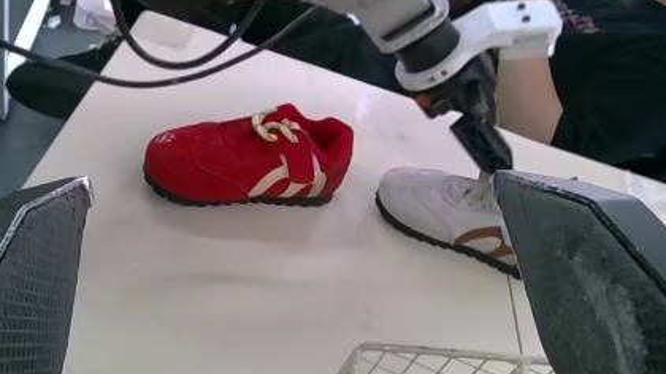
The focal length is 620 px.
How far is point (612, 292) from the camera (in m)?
0.072
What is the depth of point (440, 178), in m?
0.524
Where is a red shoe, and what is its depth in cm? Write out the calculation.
Location: (271, 157)
Edge pixels: (146, 155), (351, 155)
Span in the image = 351 - 146 = 205 px
Real span ≈ 16.2 cm
Depth = focal length · real span / span in the image = 620 · 16.2 / 205 = 49.0 cm
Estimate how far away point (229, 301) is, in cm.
42.9
